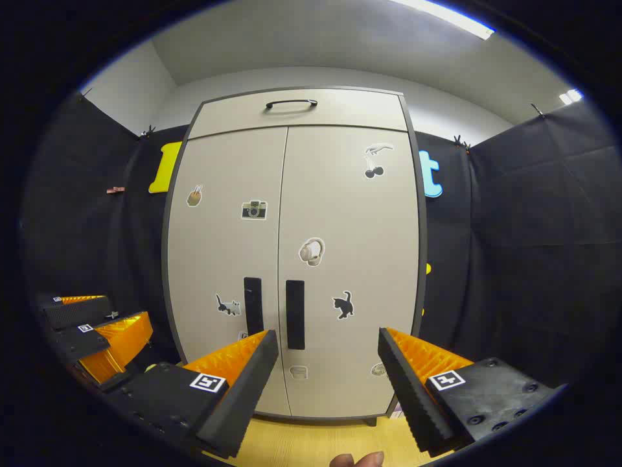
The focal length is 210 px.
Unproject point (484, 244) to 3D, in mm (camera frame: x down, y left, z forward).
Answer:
(57, -844, 758)

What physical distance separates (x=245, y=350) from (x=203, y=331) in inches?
13.55

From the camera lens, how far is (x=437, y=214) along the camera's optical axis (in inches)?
35.28

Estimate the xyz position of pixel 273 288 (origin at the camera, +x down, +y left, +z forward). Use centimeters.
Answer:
(10.8, 6.8, 34.9)

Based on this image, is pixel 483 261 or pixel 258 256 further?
pixel 483 261

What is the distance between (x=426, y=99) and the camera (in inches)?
47.66

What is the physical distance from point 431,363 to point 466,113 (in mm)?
2185

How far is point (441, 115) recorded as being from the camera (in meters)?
1.173

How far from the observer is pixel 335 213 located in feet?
1.159

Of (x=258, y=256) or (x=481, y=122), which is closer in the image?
(x=258, y=256)

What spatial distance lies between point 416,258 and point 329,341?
233mm

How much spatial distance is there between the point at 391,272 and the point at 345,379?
0.905 ft

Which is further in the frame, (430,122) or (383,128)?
(430,122)

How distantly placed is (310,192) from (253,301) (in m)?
0.237

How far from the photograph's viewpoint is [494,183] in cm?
70.6

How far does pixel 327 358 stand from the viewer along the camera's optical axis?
331mm

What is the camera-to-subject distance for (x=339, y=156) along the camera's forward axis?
1.196 ft

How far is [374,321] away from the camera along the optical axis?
33.0 cm

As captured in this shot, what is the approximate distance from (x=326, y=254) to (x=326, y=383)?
1.025 feet

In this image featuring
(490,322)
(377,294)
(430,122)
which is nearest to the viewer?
(377,294)

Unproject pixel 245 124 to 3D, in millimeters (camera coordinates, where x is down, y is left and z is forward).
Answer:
(-279, 152, 396)

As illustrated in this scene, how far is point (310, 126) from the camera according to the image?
1.249ft

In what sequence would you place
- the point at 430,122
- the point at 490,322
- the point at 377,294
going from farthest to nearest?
the point at 430,122, the point at 490,322, the point at 377,294
